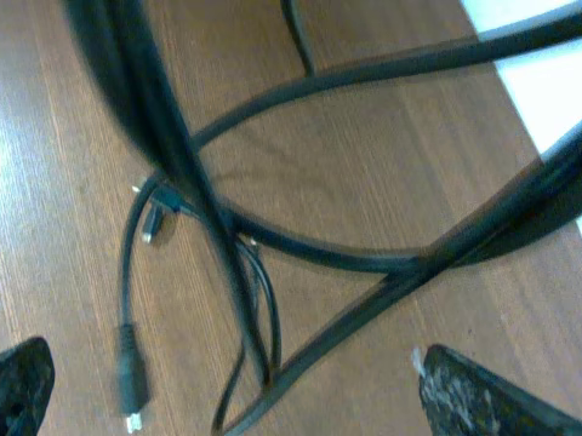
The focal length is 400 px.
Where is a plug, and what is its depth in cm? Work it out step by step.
Position in the image: (131, 365)
Opposite edges: (117, 379), (147, 376)
Apparent span = √((147 − 117)² + (379 − 376)²) = 30 px
Real span ≈ 2.5 cm
Distance = focal length × real span ÷ apparent span = 400 × 2.5 ÷ 30 = 33.3 cm
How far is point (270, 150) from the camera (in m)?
0.413
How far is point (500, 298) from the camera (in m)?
0.408
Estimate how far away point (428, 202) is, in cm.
42.7
